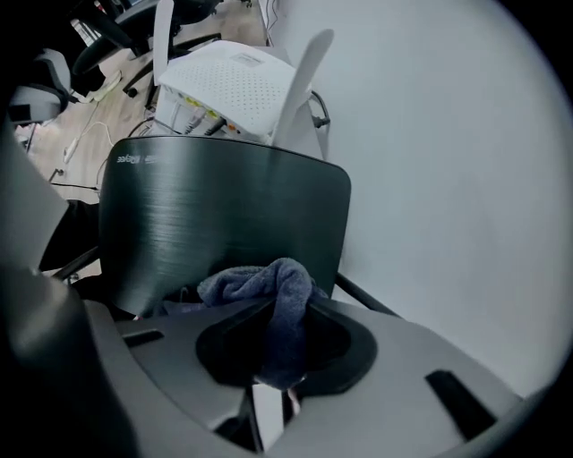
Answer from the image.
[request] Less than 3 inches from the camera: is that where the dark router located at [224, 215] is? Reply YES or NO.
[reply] NO
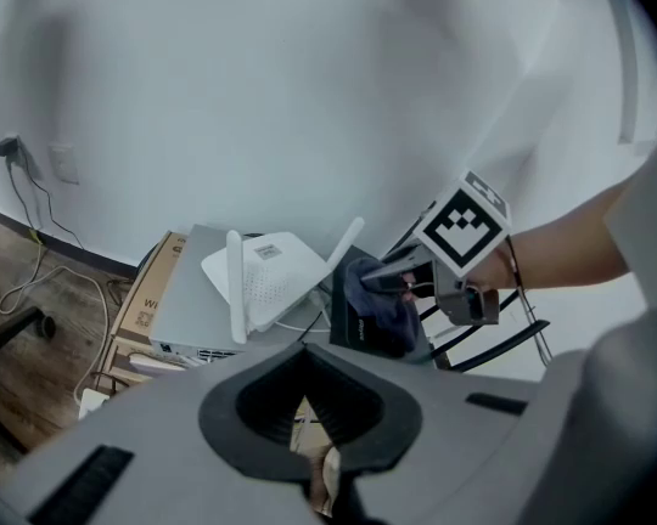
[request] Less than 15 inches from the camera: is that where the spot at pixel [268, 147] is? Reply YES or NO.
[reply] YES
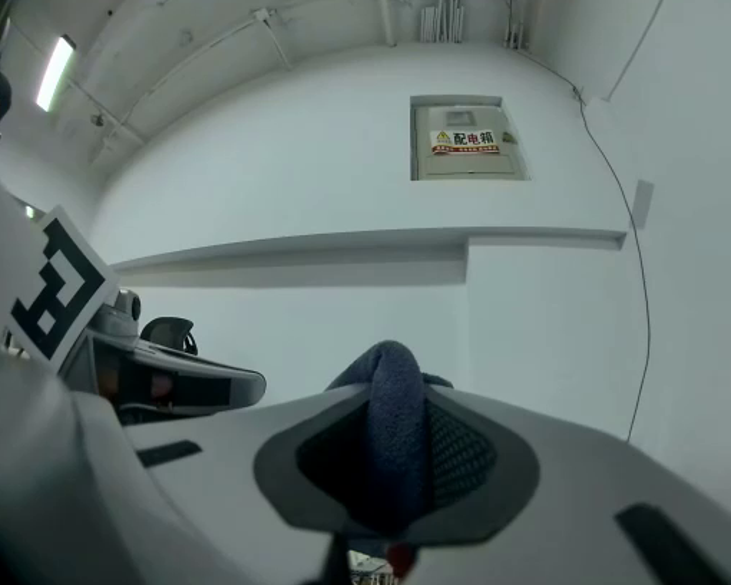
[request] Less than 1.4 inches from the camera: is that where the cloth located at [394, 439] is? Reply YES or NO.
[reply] NO
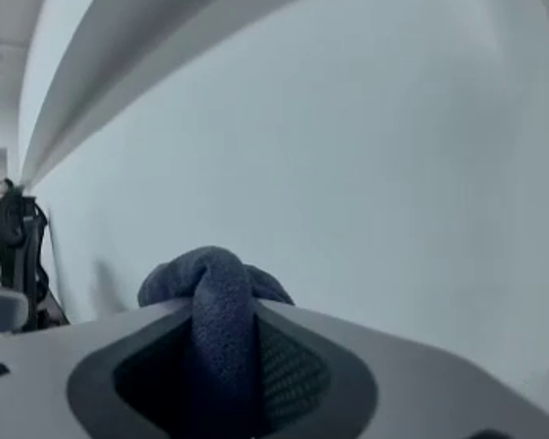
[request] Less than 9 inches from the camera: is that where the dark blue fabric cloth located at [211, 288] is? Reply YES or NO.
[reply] YES
